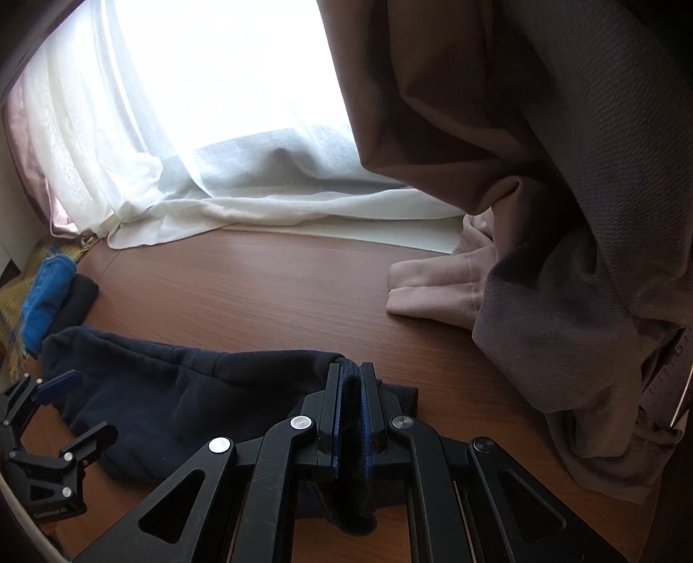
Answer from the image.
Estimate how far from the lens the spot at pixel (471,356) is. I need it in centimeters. 20.0 cm
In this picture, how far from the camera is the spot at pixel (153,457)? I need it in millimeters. 143 mm
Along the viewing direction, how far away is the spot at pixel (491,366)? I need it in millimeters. 191 mm
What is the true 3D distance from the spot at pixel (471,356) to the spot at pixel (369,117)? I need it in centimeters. 19.3 cm
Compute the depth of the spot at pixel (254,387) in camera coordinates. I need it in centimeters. 15.5 cm
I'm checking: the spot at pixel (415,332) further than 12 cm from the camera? yes
